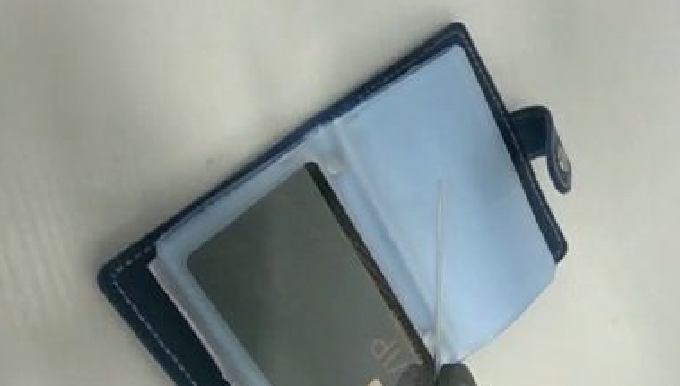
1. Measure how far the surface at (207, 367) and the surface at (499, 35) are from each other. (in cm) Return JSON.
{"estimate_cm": 17.5}
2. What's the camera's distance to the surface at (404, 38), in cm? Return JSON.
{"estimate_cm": 28.4}
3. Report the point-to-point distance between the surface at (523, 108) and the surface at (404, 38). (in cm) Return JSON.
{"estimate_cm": 5.5}
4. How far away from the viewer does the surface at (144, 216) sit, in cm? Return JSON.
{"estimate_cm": 22.5}
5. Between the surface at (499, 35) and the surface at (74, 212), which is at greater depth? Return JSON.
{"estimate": "surface at (499, 35)"}
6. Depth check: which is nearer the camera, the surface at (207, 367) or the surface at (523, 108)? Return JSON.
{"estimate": "surface at (207, 367)"}
